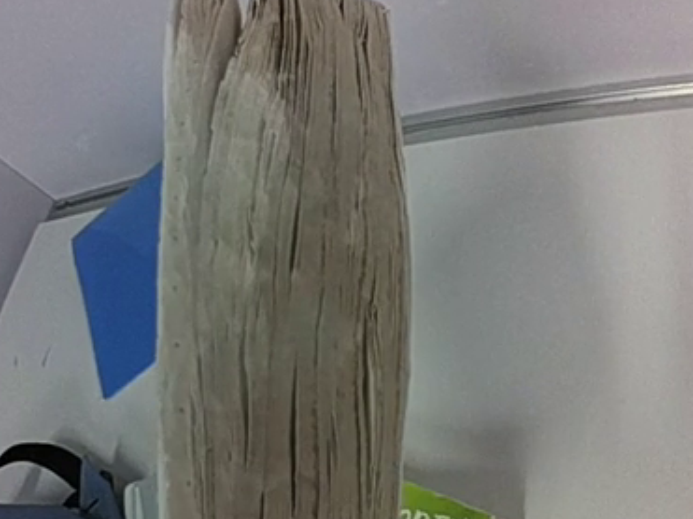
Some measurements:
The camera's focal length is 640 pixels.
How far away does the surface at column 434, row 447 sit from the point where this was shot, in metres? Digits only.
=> 0.363
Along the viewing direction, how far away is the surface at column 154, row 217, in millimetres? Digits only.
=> 609
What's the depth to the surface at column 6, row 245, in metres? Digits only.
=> 0.771
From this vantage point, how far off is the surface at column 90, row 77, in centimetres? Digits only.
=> 58.7
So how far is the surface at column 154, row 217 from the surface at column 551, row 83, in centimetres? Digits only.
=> 38.5
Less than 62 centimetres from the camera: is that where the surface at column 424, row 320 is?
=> yes
